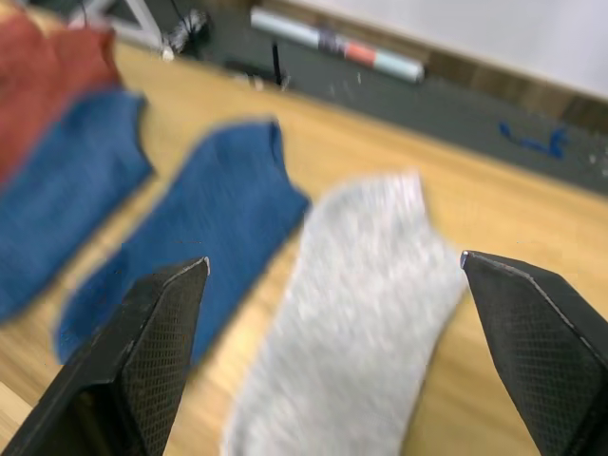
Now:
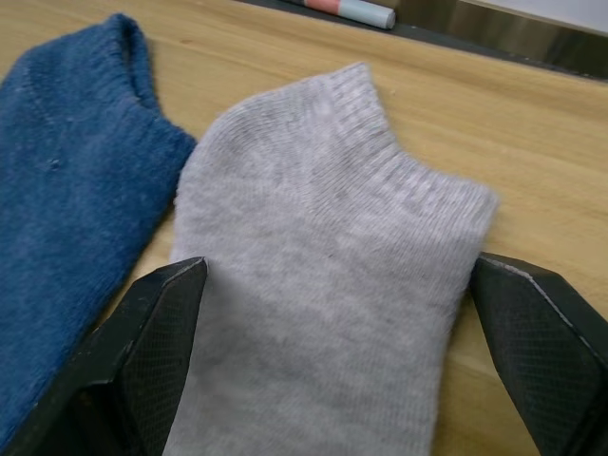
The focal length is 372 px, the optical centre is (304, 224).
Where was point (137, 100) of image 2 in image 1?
[278, 170]
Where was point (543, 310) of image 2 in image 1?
on the gripper
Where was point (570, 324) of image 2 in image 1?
on the gripper
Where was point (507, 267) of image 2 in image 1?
on the gripper
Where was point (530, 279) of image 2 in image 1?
on the gripper
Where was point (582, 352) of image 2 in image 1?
on the gripper
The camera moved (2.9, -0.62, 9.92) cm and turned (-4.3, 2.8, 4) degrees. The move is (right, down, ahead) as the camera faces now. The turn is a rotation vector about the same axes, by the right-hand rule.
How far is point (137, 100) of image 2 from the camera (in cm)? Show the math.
Match in image 1: (278, 170)
Lens distortion: small
With the camera's turn undone = (278, 170) rotated by (4.3, -2.8, -4) degrees = (254, 143)
Disparity in x = 254 - 137 = 117 px
Pixels from centre = 254 - 304 = -50 px
Depth = (focal length · move right - pixels from centre · move ahead) / disparity = (372 · 2.9 - (-50) · 9.92) / 117 = (1078.8 - (-496)) / 117 = 1574.8 / 117 = 13.5 cm
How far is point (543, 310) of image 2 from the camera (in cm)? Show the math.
Match in image 1: it moves with the camera, so can't triangulate
Depth by eye ≈ 6.8 cm
